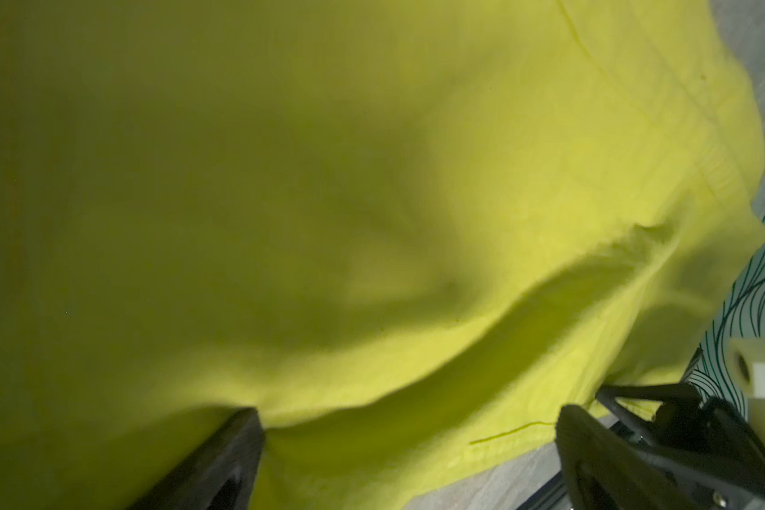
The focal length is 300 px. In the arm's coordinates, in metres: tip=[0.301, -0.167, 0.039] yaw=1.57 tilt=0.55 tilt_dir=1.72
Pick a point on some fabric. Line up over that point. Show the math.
Fabric: pixel (355, 180)
Going straight down, the gripper lands at: (376, 366)
Error right in the image ≈ -0.003 m
Error up in the image ≈ 0.066 m
Image right, in the arm's axes = (cos(yaw), sin(yaw)) = (cos(1.57), sin(1.57)) = (0.001, 1.000)
Image up, in the arm's axes = (-sin(yaw), cos(yaw)) = (-1.000, 0.001)
Move = error right × image right + error up × image up = -0.003 × (0.001, 1.000) + 0.066 × (-1.000, 0.001) = (-0.066, -0.003) m
Target = tip + move = (0.301, -0.167) + (-0.066, -0.003) = (0.235, -0.170) m
Distance to move = √((-0.066)² + (-0.003)²) = 0.066 m
Already lined up (within 0.02 m)? 0.066 ≥ 0.02, so no
